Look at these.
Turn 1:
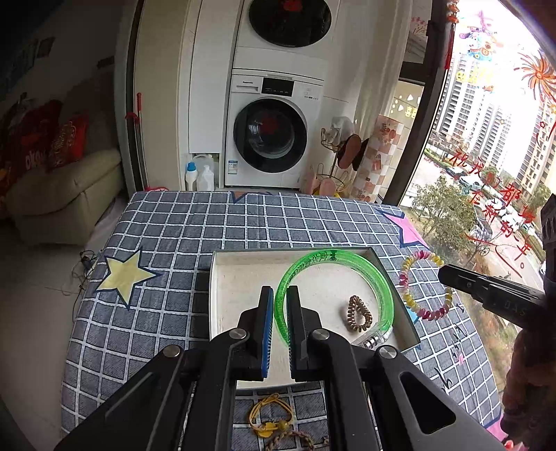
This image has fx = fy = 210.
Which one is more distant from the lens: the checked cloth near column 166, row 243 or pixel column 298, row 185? pixel column 298, row 185
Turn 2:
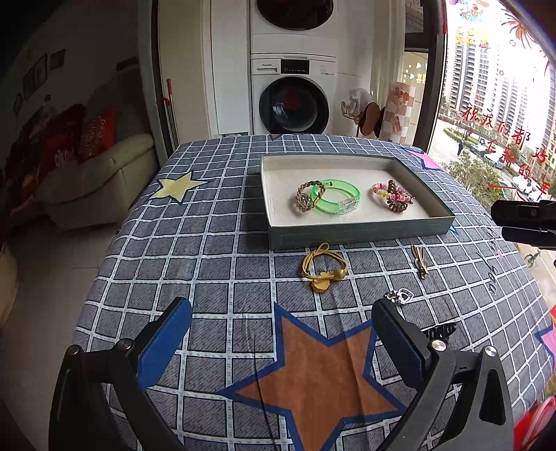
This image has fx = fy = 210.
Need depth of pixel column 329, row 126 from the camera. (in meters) 1.415 m
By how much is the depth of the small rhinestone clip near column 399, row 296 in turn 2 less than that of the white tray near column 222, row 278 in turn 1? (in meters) 0.131 m
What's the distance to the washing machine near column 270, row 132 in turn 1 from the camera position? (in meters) 1.220 m
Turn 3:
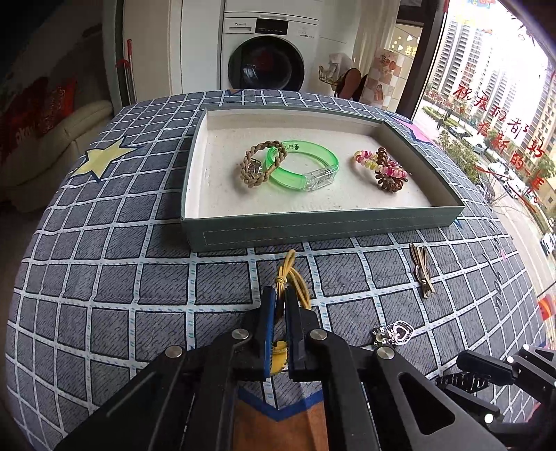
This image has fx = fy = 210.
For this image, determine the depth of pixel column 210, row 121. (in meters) 0.254 m
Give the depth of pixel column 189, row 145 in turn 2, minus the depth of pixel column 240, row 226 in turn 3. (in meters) 0.397 m
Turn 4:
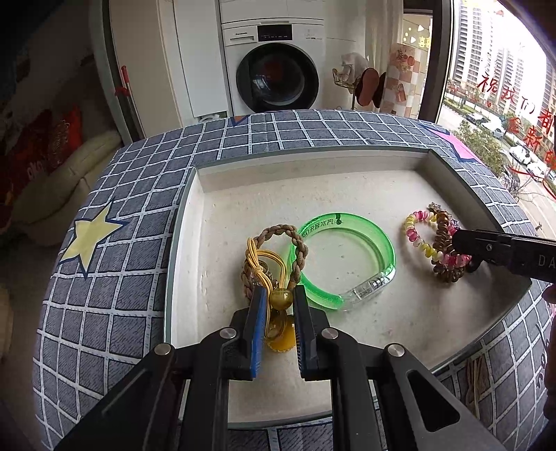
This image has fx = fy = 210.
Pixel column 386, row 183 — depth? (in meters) 0.214 m
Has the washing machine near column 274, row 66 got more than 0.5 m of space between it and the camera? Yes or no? yes
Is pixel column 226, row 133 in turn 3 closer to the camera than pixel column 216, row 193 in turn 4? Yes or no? no
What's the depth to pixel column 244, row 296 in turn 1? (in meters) 0.310 m
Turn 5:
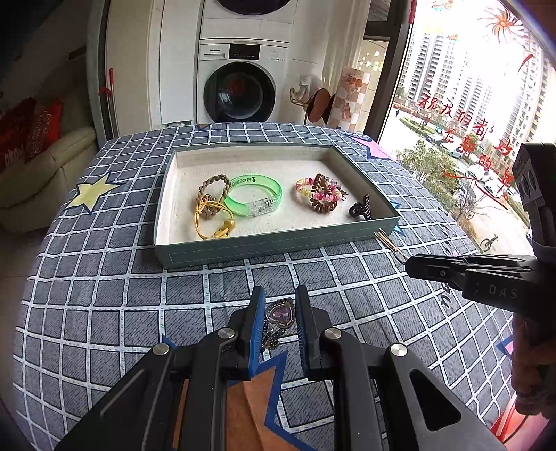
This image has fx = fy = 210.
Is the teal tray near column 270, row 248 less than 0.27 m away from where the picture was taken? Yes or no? yes
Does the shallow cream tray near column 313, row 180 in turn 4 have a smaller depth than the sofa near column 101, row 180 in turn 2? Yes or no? yes
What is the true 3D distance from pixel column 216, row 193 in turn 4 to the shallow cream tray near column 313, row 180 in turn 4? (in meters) 0.101 m
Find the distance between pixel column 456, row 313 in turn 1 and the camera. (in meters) 0.325 m
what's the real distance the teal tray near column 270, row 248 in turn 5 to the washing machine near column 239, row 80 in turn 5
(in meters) 1.304 m
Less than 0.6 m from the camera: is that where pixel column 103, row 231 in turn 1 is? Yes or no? no
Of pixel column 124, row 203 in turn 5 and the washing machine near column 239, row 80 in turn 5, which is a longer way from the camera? the washing machine near column 239, row 80 in turn 5
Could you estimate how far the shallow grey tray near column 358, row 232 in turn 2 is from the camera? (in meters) 0.246 m
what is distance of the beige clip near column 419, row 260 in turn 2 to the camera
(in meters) 0.235 m
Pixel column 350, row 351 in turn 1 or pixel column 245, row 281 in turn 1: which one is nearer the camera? pixel column 350, row 351 in turn 1
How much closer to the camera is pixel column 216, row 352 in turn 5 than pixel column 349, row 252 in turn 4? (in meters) 0.098 m
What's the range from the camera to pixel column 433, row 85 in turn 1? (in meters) 0.728 m
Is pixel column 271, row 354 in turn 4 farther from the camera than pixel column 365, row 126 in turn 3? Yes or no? no
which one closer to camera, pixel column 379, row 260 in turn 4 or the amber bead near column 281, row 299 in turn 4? the amber bead near column 281, row 299 in turn 4
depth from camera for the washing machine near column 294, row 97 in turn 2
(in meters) 1.182 m
